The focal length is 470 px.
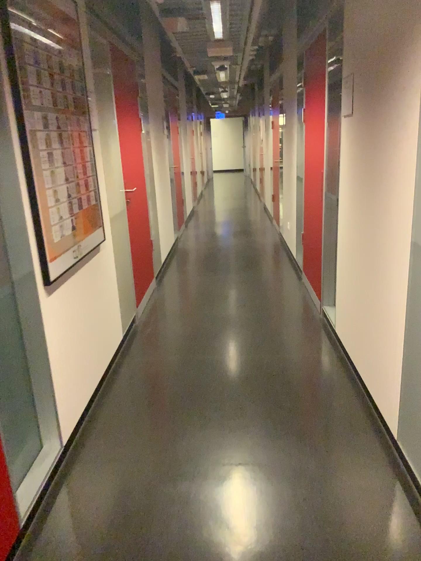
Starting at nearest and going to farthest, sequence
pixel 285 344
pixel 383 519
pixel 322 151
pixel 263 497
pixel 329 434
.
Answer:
1. pixel 383 519
2. pixel 263 497
3. pixel 329 434
4. pixel 285 344
5. pixel 322 151

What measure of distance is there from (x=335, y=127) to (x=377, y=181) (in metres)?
1.37

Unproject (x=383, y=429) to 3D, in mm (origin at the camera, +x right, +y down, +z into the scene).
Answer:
(814, 726, 2184)

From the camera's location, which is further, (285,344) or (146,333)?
(146,333)

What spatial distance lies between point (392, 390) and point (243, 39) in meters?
3.58

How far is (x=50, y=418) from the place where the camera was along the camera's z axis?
2.11 m

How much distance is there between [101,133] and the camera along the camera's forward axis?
3.11m

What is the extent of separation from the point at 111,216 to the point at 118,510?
1947 mm

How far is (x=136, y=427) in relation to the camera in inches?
94.1

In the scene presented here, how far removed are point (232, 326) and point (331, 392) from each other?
3.72ft

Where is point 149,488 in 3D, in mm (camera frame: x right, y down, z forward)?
(-254, 901, 1964)

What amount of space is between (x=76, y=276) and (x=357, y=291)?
4.98ft

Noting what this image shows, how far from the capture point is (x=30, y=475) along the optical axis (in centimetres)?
189

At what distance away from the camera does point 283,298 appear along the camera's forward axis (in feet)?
13.7

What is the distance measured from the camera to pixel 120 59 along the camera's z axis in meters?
3.46

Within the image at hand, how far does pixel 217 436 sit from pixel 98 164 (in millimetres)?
1799

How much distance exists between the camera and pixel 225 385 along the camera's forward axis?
2.75m

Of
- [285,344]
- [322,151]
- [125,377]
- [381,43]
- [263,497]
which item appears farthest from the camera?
[322,151]

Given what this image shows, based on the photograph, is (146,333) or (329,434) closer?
(329,434)

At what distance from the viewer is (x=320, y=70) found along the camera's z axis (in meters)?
3.31

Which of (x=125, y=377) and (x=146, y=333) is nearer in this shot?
(x=125, y=377)

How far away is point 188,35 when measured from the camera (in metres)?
4.39

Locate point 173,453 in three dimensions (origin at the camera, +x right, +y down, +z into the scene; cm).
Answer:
(-17, 84, 218)
